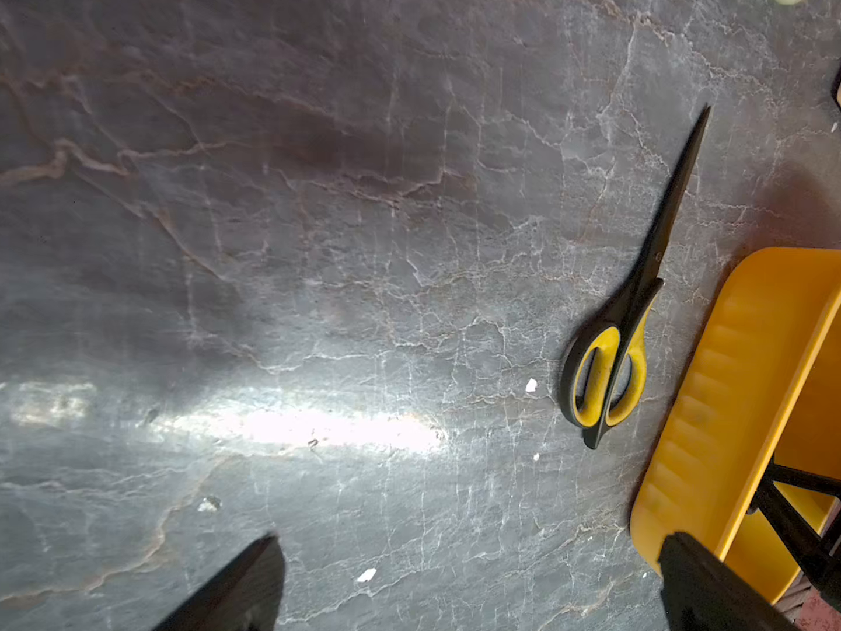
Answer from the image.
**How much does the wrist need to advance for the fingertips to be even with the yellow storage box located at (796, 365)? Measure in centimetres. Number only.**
11.4

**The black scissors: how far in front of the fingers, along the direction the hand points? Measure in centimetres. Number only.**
12.1

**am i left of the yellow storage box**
Yes.

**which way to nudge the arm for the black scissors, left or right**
right

